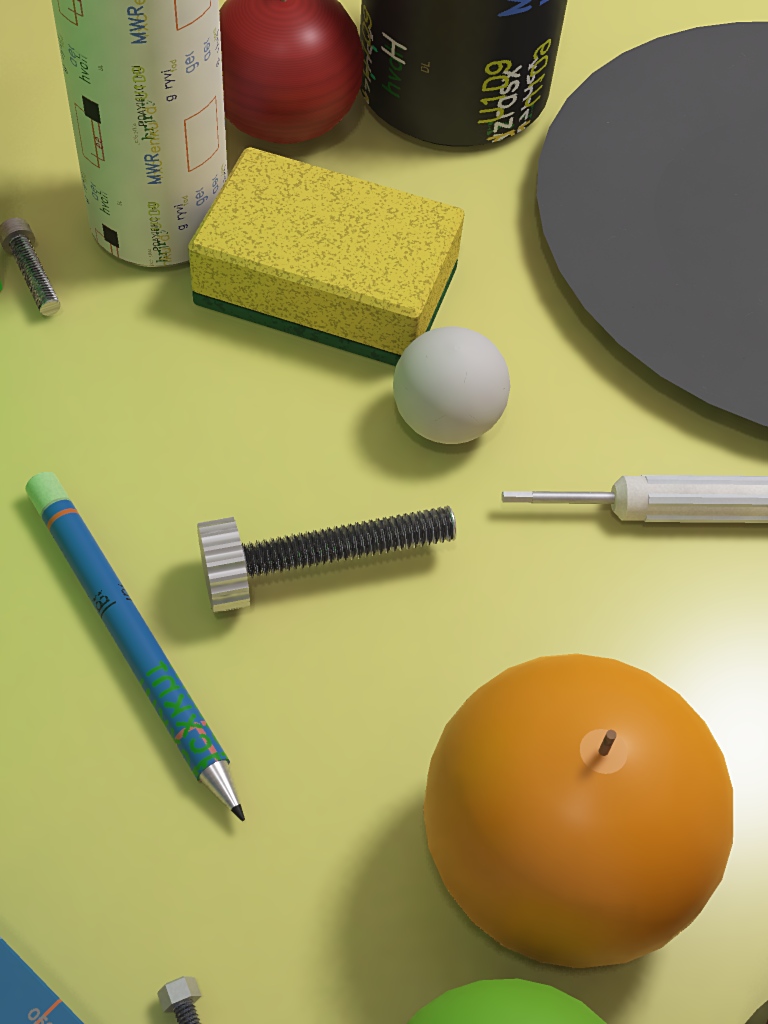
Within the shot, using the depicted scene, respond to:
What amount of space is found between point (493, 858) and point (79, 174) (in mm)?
331

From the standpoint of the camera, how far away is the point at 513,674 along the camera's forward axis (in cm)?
37.2

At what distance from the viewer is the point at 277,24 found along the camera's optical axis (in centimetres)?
51.8

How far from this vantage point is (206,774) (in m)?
0.408

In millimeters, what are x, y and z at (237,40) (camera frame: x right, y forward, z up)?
(-54, 521, 175)

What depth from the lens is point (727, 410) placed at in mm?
485

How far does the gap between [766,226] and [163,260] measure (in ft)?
0.768

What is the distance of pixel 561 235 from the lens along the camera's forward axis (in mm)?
527

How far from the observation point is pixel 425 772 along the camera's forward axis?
1.385ft

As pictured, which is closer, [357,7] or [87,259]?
[87,259]

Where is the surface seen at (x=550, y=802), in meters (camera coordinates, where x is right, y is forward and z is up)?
(0.041, 0.342, -0.071)

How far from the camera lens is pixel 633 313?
0.509 m

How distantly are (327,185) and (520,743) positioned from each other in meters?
0.244

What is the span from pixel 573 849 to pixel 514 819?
1.6cm

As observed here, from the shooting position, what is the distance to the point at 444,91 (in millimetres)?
539

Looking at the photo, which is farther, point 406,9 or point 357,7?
point 357,7

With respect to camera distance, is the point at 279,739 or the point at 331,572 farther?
the point at 331,572
